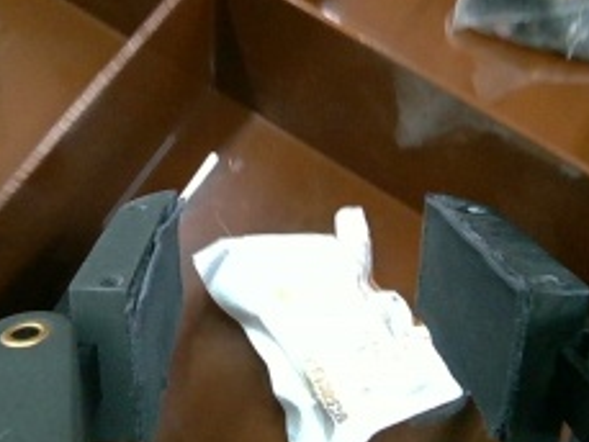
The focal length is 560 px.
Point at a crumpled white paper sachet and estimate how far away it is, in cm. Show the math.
Location: (325, 332)
Endpoints: (270, 234), (378, 430)
Span in pixels = √((378 − 270)² + (430 − 234)²) = 224 px
True span ≈ 4.5 cm
Distance from the camera = focal length × true span / span in pixels = 560 × 4.5 / 224 = 11.2 cm
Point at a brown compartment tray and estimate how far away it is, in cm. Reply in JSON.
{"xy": [93, 155], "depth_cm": 10.7}
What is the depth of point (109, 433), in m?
0.071
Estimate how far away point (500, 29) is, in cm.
15.4
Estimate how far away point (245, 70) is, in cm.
13.2
